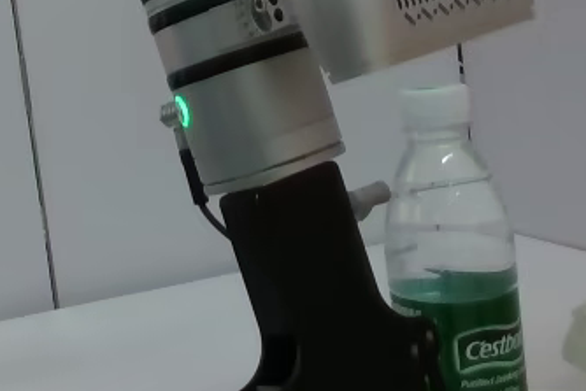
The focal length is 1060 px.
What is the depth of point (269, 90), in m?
0.39
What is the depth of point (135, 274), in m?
0.91
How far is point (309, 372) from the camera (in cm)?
37.7
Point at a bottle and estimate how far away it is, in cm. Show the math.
Location: (455, 281)
Edges: (389, 287), (515, 274)
Size in the image = sqrt((515 - 389)^2 + (287 - 274)^2) = 127 px
Physical size ≈ 5.8 cm
Depth = focal length * physical size / size in the image = 1060 * 5.8 / 127 = 48.4 cm
